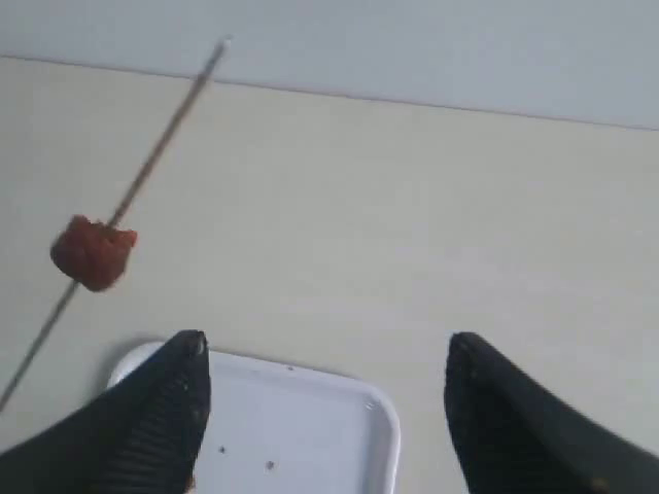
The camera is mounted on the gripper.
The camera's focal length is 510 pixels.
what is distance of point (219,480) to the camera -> 32.6 cm
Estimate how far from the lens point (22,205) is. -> 40.3 cm
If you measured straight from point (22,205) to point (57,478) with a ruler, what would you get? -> 40.2 cm
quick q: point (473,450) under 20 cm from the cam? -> yes
